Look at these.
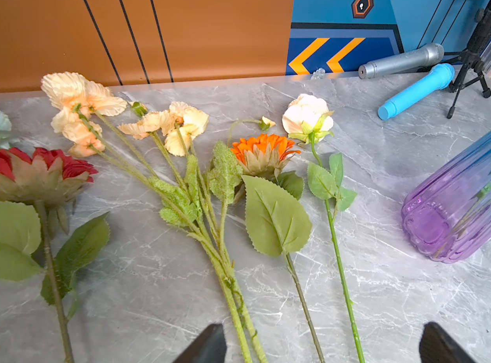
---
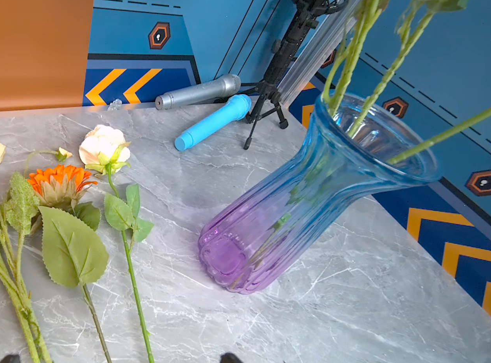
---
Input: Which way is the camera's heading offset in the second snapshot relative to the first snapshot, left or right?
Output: right
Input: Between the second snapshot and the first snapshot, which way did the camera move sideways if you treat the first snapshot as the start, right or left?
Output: right
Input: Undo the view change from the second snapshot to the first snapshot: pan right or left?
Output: right
